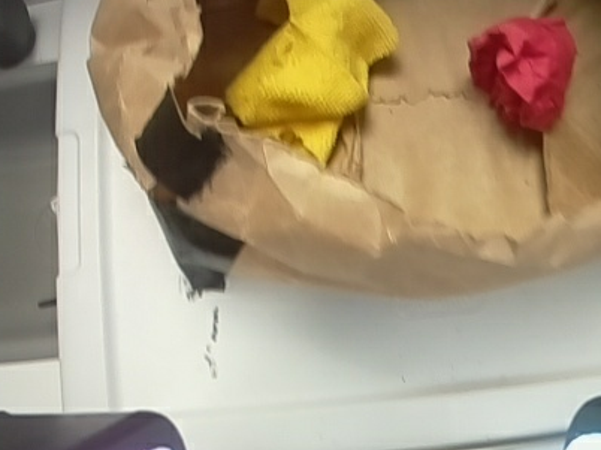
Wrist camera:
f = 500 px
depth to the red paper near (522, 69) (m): 0.235
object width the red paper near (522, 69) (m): 0.052
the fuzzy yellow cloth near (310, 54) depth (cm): 24.1
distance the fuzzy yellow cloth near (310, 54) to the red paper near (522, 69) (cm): 10.4
